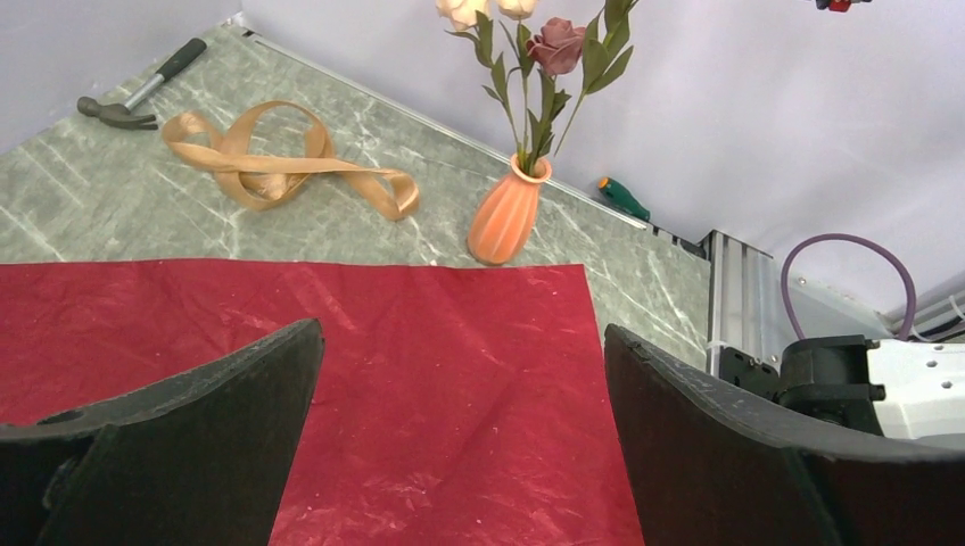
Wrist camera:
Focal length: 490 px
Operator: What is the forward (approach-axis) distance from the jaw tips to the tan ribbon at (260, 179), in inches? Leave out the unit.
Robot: 11.6
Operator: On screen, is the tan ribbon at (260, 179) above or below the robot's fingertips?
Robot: above
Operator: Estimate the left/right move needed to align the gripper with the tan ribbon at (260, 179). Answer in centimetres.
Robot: left: 21.5
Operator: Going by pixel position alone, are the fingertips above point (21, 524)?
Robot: yes
